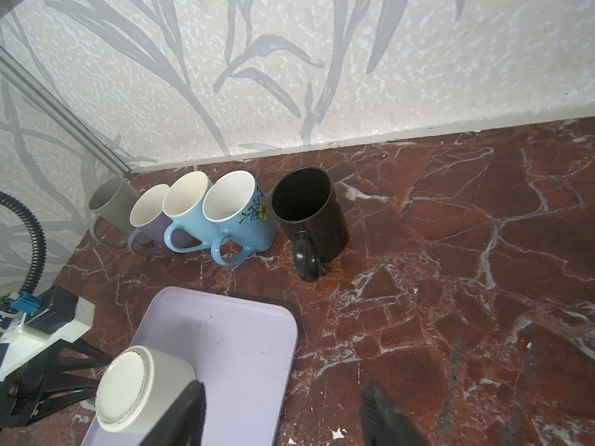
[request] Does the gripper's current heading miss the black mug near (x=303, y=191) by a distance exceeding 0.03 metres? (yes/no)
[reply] yes
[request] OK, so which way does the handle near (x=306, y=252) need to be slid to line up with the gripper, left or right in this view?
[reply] left
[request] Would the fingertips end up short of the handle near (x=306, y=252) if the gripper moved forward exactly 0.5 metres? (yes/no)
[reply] no
